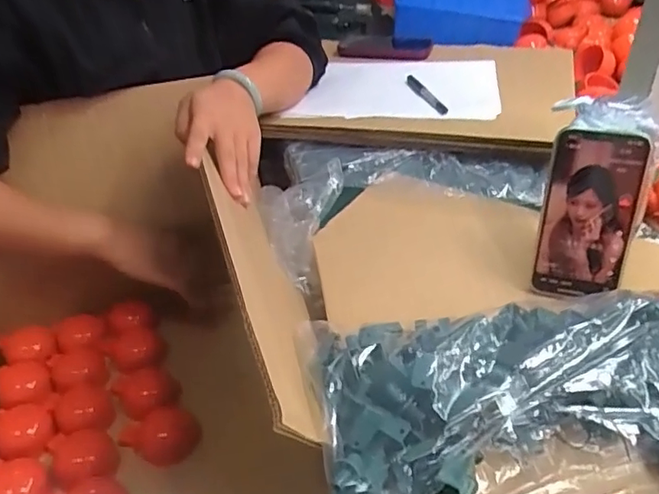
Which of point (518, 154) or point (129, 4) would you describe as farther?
point (129, 4)

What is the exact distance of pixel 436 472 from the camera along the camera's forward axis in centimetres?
33.2

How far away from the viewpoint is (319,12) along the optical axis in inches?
50.77

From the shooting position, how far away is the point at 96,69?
2.286ft

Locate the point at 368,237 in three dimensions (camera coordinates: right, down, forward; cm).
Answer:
(4.5, -1.1, 64.4)

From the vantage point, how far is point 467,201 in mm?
632

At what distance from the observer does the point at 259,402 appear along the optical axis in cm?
75.7

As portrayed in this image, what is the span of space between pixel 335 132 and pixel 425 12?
40.1cm

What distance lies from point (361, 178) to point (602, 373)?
0.406 meters

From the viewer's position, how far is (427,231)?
25.49 inches

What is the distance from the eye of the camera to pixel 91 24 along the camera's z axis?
0.687m

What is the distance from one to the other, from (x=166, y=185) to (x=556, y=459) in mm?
640

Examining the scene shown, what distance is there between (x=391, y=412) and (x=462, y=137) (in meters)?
0.449

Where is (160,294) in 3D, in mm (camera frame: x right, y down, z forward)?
(-214, 60, 704)

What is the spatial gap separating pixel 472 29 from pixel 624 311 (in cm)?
84.4

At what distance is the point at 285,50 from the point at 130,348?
46.2 cm

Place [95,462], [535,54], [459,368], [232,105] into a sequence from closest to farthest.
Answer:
[459,368] < [95,462] < [232,105] < [535,54]

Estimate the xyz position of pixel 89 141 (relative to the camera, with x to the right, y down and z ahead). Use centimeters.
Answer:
(-32.6, -14.3, 75.0)

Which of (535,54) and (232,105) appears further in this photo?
(535,54)

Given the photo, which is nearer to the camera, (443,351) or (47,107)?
(443,351)

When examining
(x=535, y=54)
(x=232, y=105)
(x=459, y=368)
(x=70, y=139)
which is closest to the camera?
(x=459, y=368)

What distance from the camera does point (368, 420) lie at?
0.361 meters

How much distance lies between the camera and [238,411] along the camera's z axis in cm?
76.5
